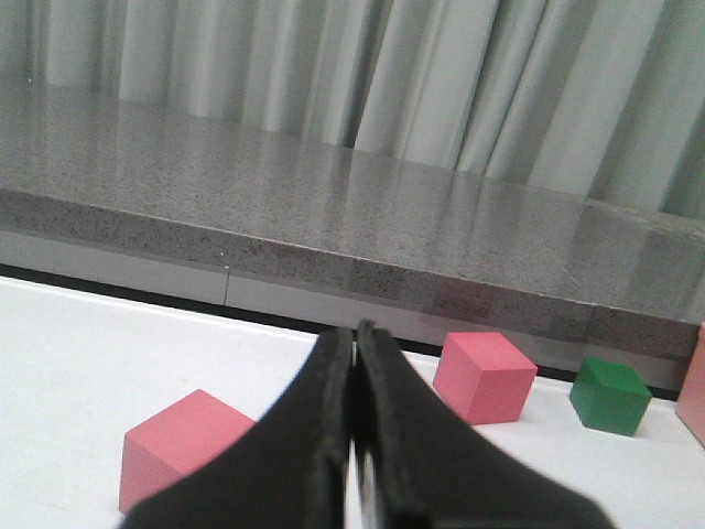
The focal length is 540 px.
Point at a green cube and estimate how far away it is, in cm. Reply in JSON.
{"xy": [610, 397], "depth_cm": 50.5}
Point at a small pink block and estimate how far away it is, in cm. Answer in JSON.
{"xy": [483, 379], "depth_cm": 46.5}
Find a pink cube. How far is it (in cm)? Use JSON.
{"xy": [689, 408], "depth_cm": 55.0}
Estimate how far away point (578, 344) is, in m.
0.56
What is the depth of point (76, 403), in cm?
41.1
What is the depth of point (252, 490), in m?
0.06
